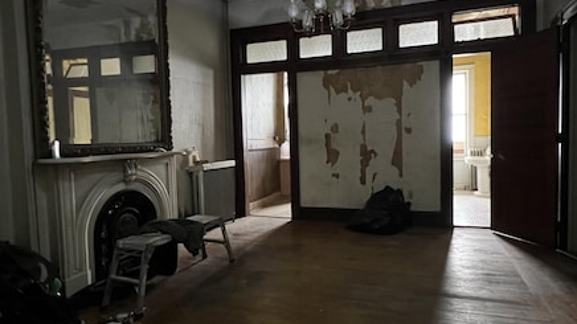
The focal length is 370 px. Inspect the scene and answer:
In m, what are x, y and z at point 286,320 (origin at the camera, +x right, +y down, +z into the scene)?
(-0.01, 0.97, 2.28)

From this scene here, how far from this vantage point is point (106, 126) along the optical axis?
9.76 feet

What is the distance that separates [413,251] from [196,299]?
203cm

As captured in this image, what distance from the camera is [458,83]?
735 cm

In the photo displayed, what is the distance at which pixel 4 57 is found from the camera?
2411mm

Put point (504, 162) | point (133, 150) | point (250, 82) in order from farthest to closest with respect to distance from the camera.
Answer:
1. point (250, 82)
2. point (504, 162)
3. point (133, 150)

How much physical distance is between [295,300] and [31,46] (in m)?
2.39

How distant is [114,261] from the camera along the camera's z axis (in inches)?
102

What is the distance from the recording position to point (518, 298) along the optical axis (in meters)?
2.44

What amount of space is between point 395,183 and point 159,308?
3.10 meters

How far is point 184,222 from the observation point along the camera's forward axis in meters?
2.95

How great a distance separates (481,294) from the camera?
2515 mm

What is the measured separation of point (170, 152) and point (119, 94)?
667 millimetres

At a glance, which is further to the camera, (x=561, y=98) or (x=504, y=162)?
(x=504, y=162)

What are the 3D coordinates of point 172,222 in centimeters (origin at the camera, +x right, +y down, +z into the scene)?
(-87, 46, 287)

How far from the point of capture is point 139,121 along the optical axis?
10.9ft

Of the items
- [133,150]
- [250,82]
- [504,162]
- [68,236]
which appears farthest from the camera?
[250,82]

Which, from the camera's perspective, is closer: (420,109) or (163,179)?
(163,179)

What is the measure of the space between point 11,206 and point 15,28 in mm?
1126

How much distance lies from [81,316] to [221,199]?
2.57 m

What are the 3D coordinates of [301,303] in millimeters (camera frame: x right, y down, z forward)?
(90, 948, 2501)

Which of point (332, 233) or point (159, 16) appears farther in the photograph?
point (332, 233)

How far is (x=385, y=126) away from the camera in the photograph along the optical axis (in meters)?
4.59
